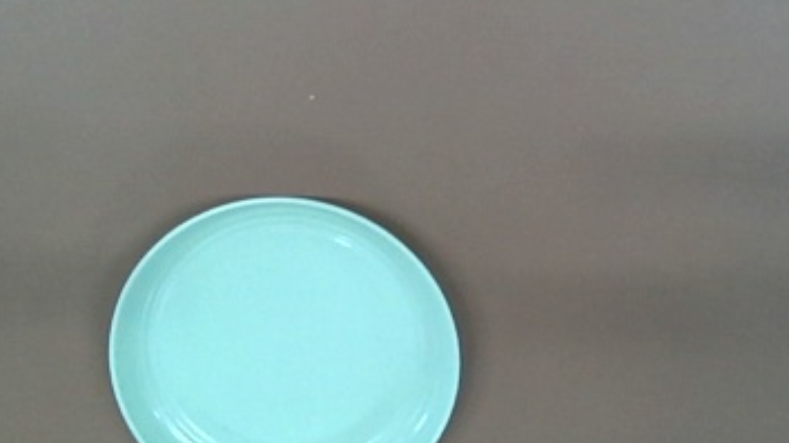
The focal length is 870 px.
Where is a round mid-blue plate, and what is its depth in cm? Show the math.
Position in the image: (284, 357)
Edges: (110, 358), (458, 358)
Apparent size = 458 - 110 = 348 px
True size ≈ 19.7 cm
Distance = focal length · true size / apparent size = 870 · 19.7 / 348 = 49.2 cm
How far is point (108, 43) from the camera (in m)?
0.466
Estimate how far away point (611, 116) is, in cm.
47.8
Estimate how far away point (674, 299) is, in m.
0.504
